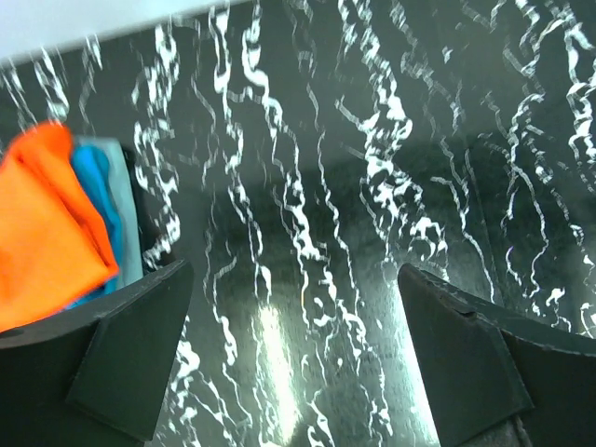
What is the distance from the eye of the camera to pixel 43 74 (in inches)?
18.35

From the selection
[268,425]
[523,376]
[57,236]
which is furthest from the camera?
[268,425]

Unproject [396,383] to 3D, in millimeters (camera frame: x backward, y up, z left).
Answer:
(-387, -167, -104)

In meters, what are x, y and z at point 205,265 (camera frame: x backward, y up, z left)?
(-0.421, -0.045, 0.109)

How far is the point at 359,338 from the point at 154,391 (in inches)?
12.18

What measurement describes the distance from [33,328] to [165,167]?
38.1 centimetres

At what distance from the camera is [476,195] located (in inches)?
15.45

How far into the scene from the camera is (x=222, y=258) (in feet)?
1.376

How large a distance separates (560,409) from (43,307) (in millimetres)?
411

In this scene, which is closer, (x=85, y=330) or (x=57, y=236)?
(x=85, y=330)

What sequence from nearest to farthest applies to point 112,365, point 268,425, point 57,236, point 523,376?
point 523,376
point 112,365
point 57,236
point 268,425

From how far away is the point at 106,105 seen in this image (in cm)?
45.2

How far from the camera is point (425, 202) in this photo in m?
0.398

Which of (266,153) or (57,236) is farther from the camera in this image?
(266,153)

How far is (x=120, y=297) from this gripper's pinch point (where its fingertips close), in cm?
6.7

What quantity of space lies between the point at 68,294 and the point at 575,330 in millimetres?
509

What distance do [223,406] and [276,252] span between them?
18.2 cm

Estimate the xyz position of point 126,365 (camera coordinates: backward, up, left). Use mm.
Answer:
(-96, -37, 46)

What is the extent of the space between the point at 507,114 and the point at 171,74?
395mm

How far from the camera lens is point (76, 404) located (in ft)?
0.247

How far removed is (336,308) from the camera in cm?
40.0

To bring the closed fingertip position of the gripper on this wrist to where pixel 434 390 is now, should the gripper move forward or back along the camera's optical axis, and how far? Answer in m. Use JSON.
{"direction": "back", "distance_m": 0.035}

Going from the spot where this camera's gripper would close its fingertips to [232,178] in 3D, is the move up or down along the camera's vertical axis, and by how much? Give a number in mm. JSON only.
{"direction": "up", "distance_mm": 76}

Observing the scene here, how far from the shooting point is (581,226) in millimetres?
377

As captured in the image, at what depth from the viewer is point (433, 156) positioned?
40.1 cm

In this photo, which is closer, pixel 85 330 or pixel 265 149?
pixel 85 330

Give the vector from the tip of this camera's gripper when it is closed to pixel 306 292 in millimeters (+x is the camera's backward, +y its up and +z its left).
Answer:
(-256, -54, -10)
